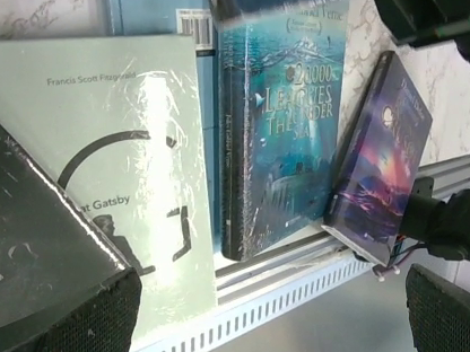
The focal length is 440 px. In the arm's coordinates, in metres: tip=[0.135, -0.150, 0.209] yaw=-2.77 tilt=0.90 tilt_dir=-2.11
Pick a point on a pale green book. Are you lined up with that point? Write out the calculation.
Pale green book: pixel (104, 111)
Spot straight below the gripper: (67, 170)
Offset right in the image ≈ 0.027 m
Offset up in the image ≈ 0.033 m
Image right, in the arm's axes = (cos(yaw), sin(yaw)) = (cos(-2.77), sin(-2.77)) = (-0.932, -0.363)
Image up, in the arm's axes = (-sin(yaw), cos(yaw)) = (0.363, -0.932)
Move = offset right × image right + offset up × image up = 0.027 × (-0.932, -0.363) + 0.033 × (0.363, -0.932) = (-0.013, -0.041) m
Goal = tip + move = (0.135, -0.150) + (-0.013, -0.041) = (0.122, -0.191) m
Distance to move = √((-0.013)² + (-0.041)²) = 0.043 m
Lined up (within 0.02 m)? 0.043 ≥ 0.02, so no
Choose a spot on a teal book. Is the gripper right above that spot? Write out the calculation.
Teal book: pixel (280, 61)
Spot straight below the gripper: (67, 170)
Offset right in the image ≈ 0.166 m
Offset up in the image ≈ 0.058 m
Image right, in the arm's axes = (cos(yaw), sin(yaw)) = (cos(-2.77), sin(-2.77)) = (-0.932, -0.363)
Image up, in the arm's axes = (-sin(yaw), cos(yaw)) = (0.363, -0.932)
Move = offset right × image right + offset up × image up = 0.166 × (-0.932, -0.363) + 0.058 × (0.363, -0.932) = (-0.134, -0.114) m
Goal = tip + move = (0.135, -0.150) + (-0.134, -0.114) = (0.001, -0.264) m
Distance to move = √((-0.134)² + (-0.114)²) = 0.176 m
Lined up (within 0.02 m)? 0.176 ≥ 0.02, so no
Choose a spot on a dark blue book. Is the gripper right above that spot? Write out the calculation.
Dark blue book: pixel (380, 165)
Spot straight below the gripper: (67, 170)
Offset right in the image ≈ 0.341 m
Offset up in the image ≈ -0.062 m
Image right, in the arm's axes = (cos(yaw), sin(yaw)) = (cos(-2.77), sin(-2.77)) = (-0.932, -0.363)
Image up, in the arm's axes = (-sin(yaw), cos(yaw)) = (0.363, -0.932)
Move = offset right × image right + offset up × image up = 0.341 × (-0.932, -0.363) + (-0.062) × (0.363, -0.932) = (-0.340, -0.066) m
Goal = tip + move = (0.135, -0.150) + (-0.340, -0.066) = (-0.205, -0.216) m
Distance to move = √((-0.340)² + (-0.066)²) = 0.346 m
Lined up (within 0.02 m)? 0.346 ≥ 0.02, so no
